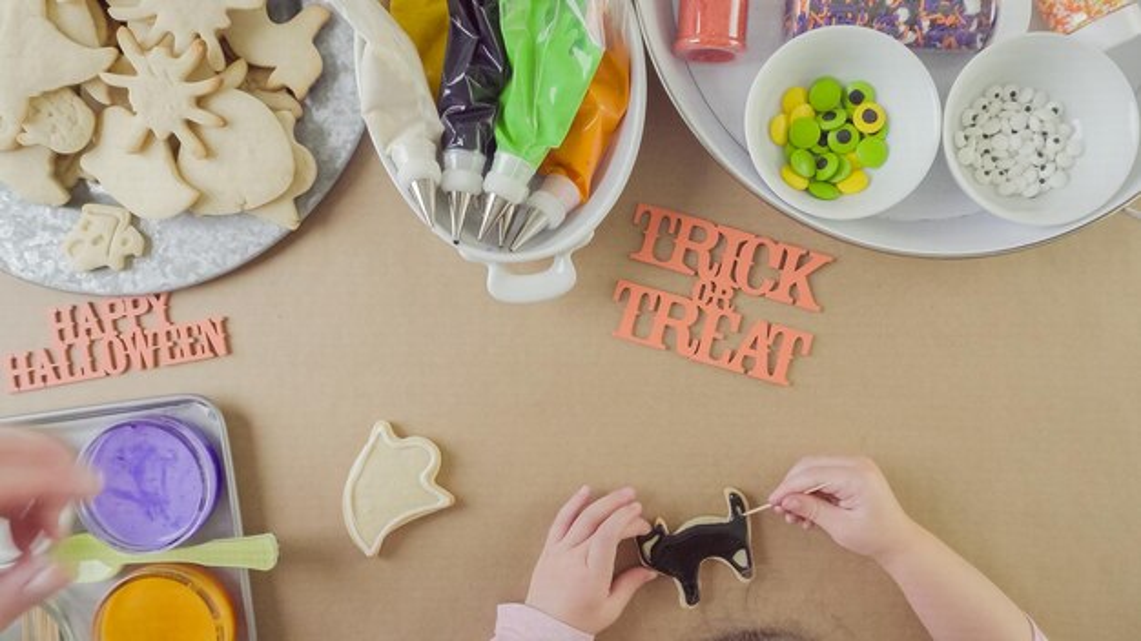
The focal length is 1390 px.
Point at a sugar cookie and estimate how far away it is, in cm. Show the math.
Position in the image: (390, 487)
Edge pixels: (358, 547), (420, 437)
Apparent size = √((420 - 358)² + (547 - 437)²) = 126 px
Actual size ≈ 7.7 cm
Depth = focal length · actual size / apparent size = 1390 · 7.7 / 126 = 84.9 cm
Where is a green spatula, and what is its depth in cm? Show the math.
Position in the image: (205, 554)
Edge pixels: (53, 558), (276, 552)
Apparent size = √((276 - 53)² + (558 - 552)²) = 223 px
Actual size ≈ 13.3 cm
Depth = focal length · actual size / apparent size = 1390 · 13.3 / 223 = 82.9 cm
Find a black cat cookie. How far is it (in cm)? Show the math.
Position in the image: (700, 547)
Edge pixels: (647, 567), (748, 529)
Apparent size = √((748 - 647)² + (567 - 529)²) = 108 px
Actual size ≈ 6.5 cm
Depth = focal length · actual size / apparent size = 1390 · 6.5 / 108 = 83.7 cm
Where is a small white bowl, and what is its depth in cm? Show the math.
Position in the image: (892, 95)
Edge pixels: (760, 68), (934, 157)
Apparent size = √((934 - 760)² + (157 - 68)²) = 195 px
Actual size ≈ 11.0 cm
Depth = focal length · actual size / apparent size = 1390 · 11.0 / 195 = 78.4 cm
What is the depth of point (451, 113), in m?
0.760
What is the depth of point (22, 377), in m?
0.856
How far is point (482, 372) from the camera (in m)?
0.858
